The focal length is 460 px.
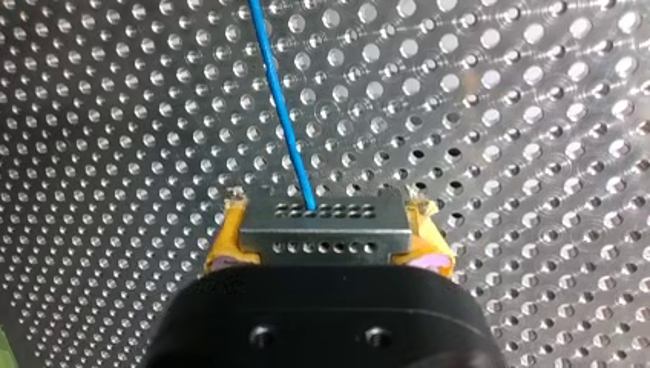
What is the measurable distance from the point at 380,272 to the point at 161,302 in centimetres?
33.2

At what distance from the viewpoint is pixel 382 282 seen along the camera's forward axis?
0.276 ft

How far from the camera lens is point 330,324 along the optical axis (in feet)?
0.248

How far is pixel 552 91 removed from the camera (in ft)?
0.763

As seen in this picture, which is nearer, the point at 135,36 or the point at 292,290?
the point at 292,290

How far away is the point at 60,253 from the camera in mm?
392

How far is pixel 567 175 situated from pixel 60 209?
14.32 inches

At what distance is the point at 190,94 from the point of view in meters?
0.294

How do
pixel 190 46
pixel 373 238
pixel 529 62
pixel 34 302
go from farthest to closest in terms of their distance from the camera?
1. pixel 34 302
2. pixel 190 46
3. pixel 529 62
4. pixel 373 238

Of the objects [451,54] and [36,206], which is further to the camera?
[36,206]

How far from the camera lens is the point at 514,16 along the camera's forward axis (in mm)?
224

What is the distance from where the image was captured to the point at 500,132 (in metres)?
0.246

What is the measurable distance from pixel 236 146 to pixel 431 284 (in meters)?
0.233

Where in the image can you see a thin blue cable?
(278, 92)

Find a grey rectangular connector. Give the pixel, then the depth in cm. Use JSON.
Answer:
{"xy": [322, 223], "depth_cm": 11.4}

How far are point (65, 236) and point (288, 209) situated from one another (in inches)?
13.18

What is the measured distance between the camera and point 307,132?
11.02 inches

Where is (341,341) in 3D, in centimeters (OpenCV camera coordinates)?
(0.2, 2.3, 7.3)

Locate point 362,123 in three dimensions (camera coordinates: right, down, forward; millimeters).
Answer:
(21, -43, 267)
